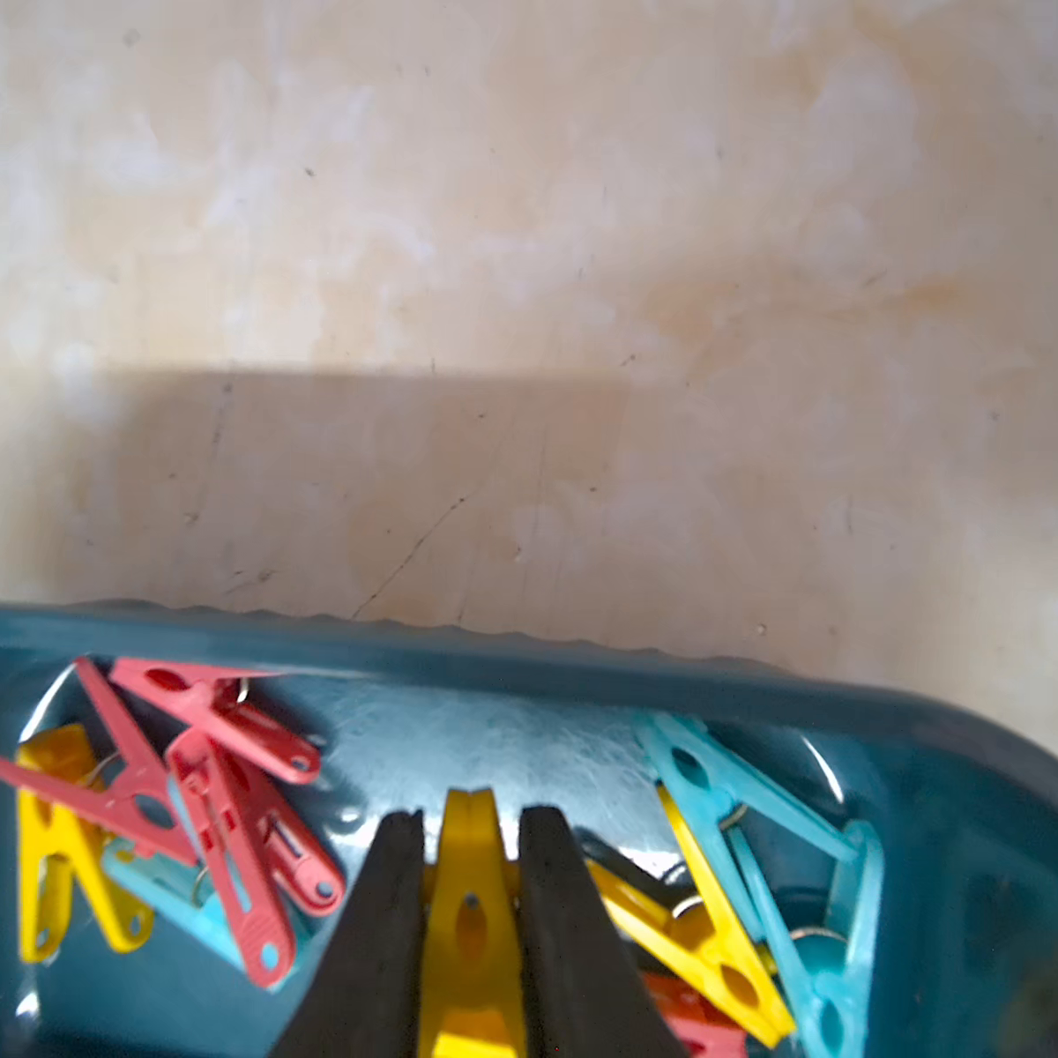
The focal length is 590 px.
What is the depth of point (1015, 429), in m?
0.139
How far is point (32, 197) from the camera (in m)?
0.161
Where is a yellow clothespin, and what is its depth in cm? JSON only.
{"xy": [471, 881], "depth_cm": 7.6}
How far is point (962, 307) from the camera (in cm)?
13.9
